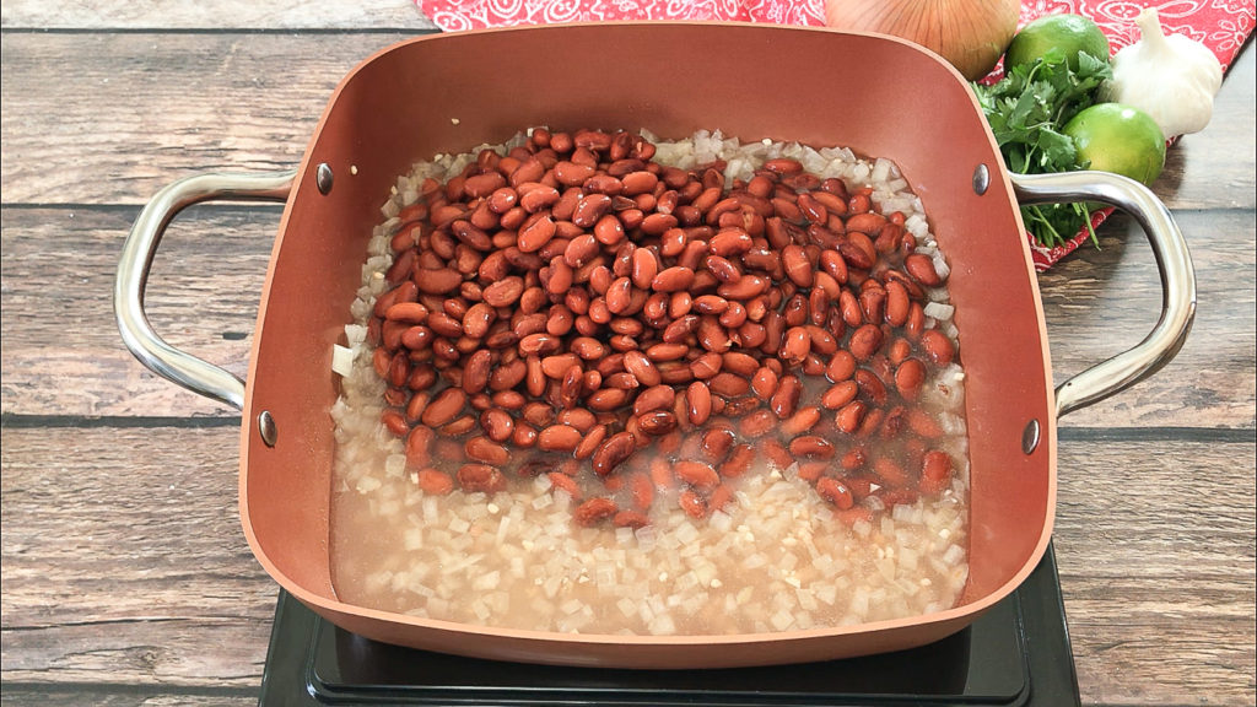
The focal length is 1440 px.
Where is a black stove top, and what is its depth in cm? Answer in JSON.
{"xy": [894, 678], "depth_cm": 51.5}
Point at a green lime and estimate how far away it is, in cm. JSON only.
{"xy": [1057, 39], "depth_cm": 62.8}
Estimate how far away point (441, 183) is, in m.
0.632
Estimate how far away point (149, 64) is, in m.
0.719
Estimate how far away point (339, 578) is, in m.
0.536
